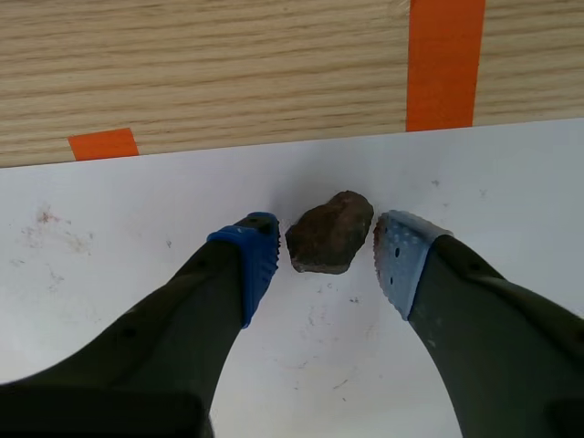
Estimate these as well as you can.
### How far into the scene is the orange tape strip at [442, 64], counting from the camera? Reply in plain English.
About 10.1cm from the camera.

### How far does the white sheet at [119, 220] lie from the point of view of this shot? Reply in plain English.
Estimated at 11.8cm.

### What's the depth to the point at [6, 160]? Reply in plain English.
About 11.1cm.

### How long would a straight line from the orange tape strip at [442, 64] to the white sheet at [119, 220] be? Reply in plain English.
Looks like 11.0cm.

### Estimate the camera's range to the small orange square at [102, 143]. Reply in plain English.
That's 10.9cm.

### The point at [420, 106] — depth? Reply in plain English.
Looks like 10.5cm.

